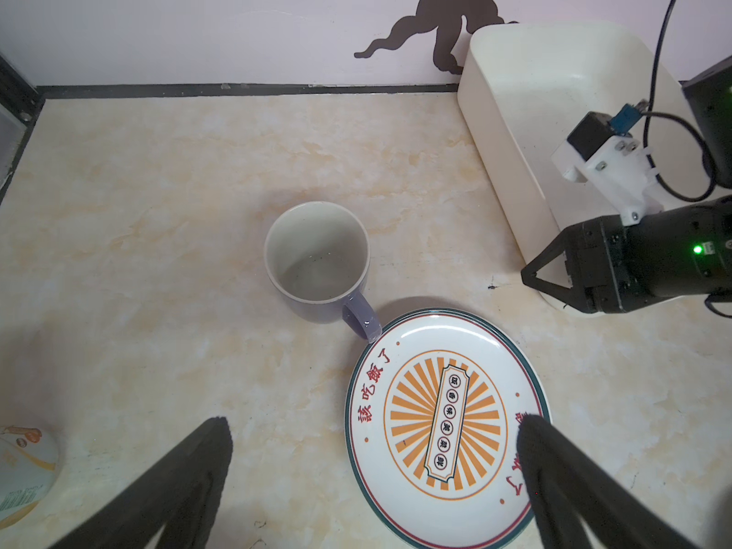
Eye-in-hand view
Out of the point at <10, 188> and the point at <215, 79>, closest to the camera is the point at <10, 188>.
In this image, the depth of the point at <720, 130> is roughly 16.0 centimeters.
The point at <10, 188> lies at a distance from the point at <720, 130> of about 62.6 centimeters.
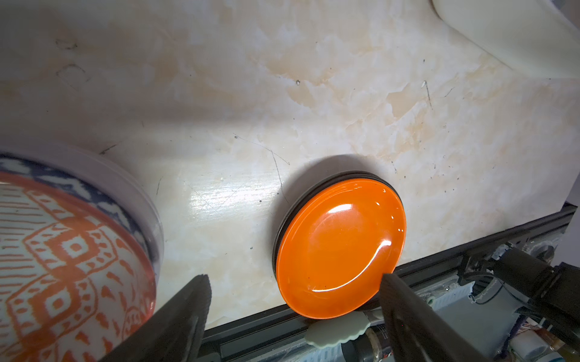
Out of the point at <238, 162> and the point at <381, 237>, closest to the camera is the point at <238, 162>.
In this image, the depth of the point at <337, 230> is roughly 21.9 centimeters.
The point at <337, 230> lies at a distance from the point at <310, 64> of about 15.5 centimeters.
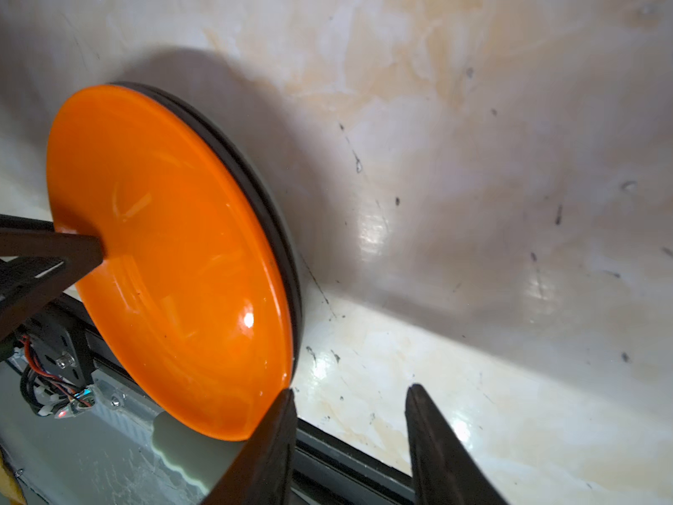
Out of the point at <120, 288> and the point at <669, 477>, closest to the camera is the point at <669, 477>.
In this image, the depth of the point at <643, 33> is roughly 6.2 centimeters.
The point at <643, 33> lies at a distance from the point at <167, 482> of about 40.8 centimeters.
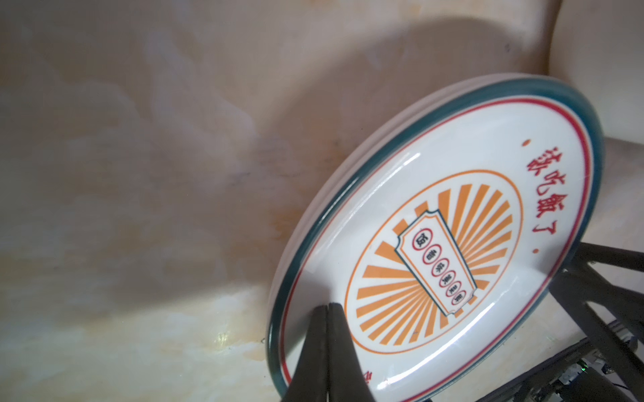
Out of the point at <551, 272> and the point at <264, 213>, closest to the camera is the point at <264, 213>.
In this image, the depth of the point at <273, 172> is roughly 8.2 centimeters.
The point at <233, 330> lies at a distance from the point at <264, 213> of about 5.8 centimeters.
